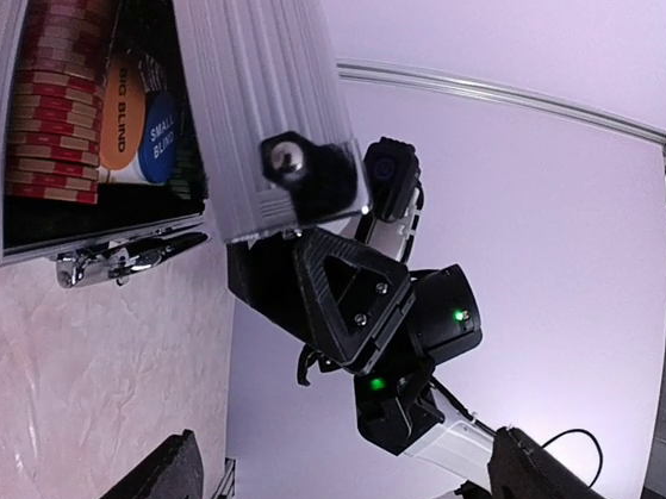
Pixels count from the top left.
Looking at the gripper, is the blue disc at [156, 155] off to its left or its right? It's left for the blue disc at [156, 155].
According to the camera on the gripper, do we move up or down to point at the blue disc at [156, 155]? Up, in the image.
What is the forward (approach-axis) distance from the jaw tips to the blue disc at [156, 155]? Approx. 13.2 cm.
